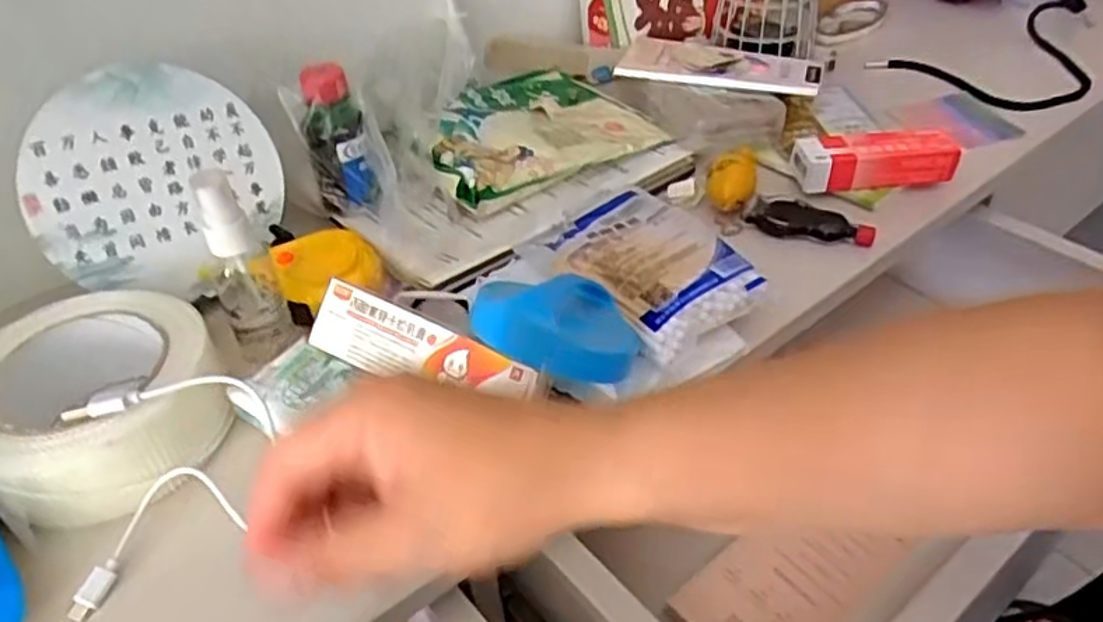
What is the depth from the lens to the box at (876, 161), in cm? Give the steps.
Opposite edges: (790, 164), (963, 153)
True size across the view: about 12.3 cm
Apparent size = sqrt((963 - 790)^2 + (164 - 153)^2) = 173 px
Focal length: about 800 px
Depth = focal length * true size / apparent size = 800 * 12.3 / 173 = 56.9 cm
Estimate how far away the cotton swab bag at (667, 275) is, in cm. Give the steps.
Opposite edges: (584, 210), (716, 328)
True size across the view: about 11.0 cm
Apparent size = sqrt((716 - 584)^2 + (328 - 210)^2) = 177 px
Depth = focal length * true size / apparent size = 800 * 11.0 / 177 = 49.7 cm
